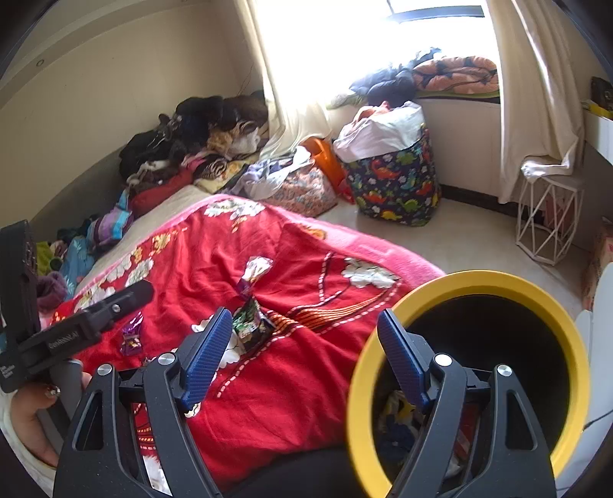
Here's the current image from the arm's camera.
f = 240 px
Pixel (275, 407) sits 21 centimeters from the camera.
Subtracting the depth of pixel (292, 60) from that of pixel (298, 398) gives -113 centimeters.
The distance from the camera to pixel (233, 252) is 45 centimeters.
